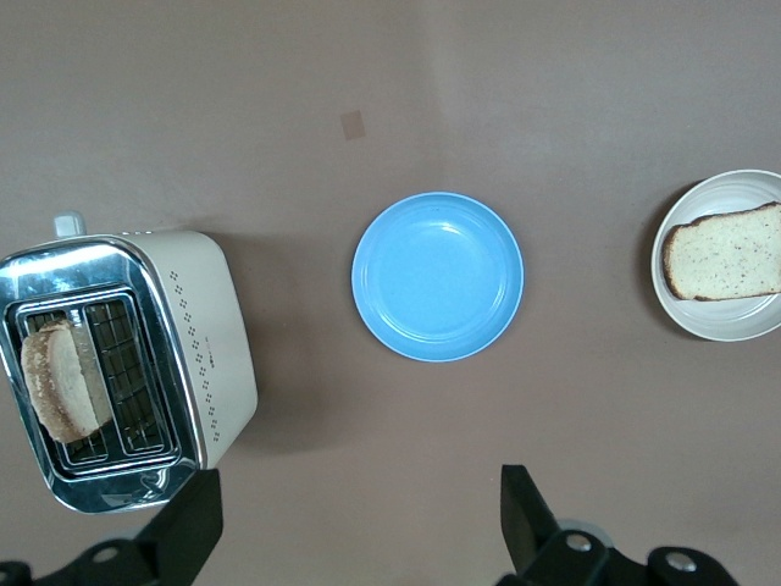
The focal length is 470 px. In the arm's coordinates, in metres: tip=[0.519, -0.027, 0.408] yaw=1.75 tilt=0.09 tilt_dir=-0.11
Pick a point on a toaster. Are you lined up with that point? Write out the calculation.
Toaster: at (201, 343)
Spot straight below the gripper: (394, 289)
Error right in the picture ~ -0.181 m
Error up in the picture ~ -0.028 m
Picture right, in the arm's axes = (cos(yaw), sin(yaw)) = (cos(1.75), sin(1.75)) = (-0.178, 0.984)
Picture up, in the arm's axes = (-sin(yaw), cos(yaw)) = (-0.984, -0.178)
Move = error right * picture right + error up * picture up = -0.181 * (-0.178, 0.984) + (-0.028) * (-0.984, -0.178) = (0.060, -0.173) m
New position = tip + move = (0.519, -0.027) + (0.060, -0.173) = (0.579, -0.200) m
Length of the move = sqrt(0.060**2 + (-0.173)**2) = 0.183 m
Lined up (within 0.02 m)? 0.183 >= 0.02, so no
